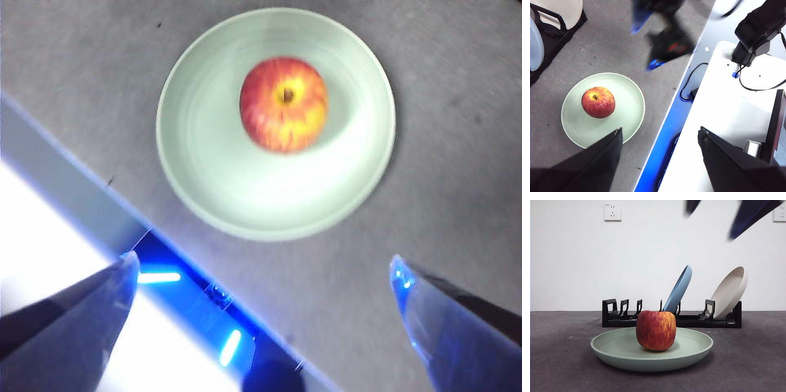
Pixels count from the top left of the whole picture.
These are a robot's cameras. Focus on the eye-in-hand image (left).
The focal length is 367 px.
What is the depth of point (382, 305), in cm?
30.9
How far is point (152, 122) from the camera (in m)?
0.347
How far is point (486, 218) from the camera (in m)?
0.305
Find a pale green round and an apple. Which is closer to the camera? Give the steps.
Pale green round: at (205, 180), depth ≈ 33.1 cm
Apple: at (285, 104), depth ≈ 26.4 cm
Compare the depths: 26.4 < 33.1
Closer: apple
